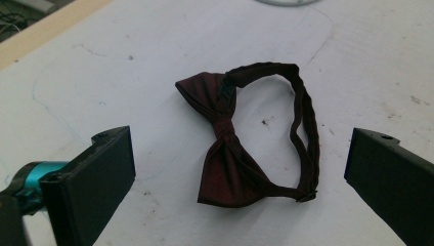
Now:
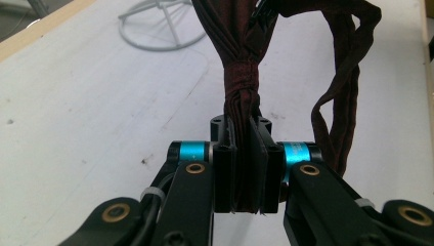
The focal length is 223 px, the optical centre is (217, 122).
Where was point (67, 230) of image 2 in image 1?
[189, 174]
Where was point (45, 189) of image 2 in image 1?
[167, 130]
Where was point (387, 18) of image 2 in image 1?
out of view
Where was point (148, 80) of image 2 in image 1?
[266, 36]
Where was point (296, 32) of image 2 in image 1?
out of view
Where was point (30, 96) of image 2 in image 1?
[146, 35]
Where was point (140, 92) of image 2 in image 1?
[258, 48]
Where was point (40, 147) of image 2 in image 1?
[159, 87]
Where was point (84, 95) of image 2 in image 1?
[199, 42]
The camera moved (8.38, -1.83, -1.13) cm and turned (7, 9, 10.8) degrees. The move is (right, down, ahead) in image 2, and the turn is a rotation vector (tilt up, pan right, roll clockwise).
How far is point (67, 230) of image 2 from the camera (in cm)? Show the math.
Match in image 1: (189, 174)
Lens distortion: small
With the camera's turn undone = (189, 174) rotated by (-7, -9, -10.8) degrees = (165, 214)
Disparity in x = 165 - 67 = 98 px
Pixels from centre = 165 - 217 = -52 px
Depth = (focal length · move right - pixels from centre · move ahead) / disparity = (223 · 8.38 - (-52) · (-1.13)) / 98 = (1868.74 - 58.76) / 98 = 1809.98 / 98 = 18.5 cm
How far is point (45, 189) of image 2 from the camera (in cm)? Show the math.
Match in image 1: (167, 130)
Lens distortion: small
With the camera's turn undone = (167, 130) rotated by (-7, -9, -10.8) degrees = (133, 172)
Disparity in x = 133 - 45 = 88 px
Pixels from centre = 133 - 217 = -84 px
Depth = (focal length · move right - pixels from centre · move ahead) / disparity = (223 · 8.38 - (-84) · (-1.13)) / 88 = (1868.74 - 94.92) / 88 = 1773.82 / 88 = 20.2 cm
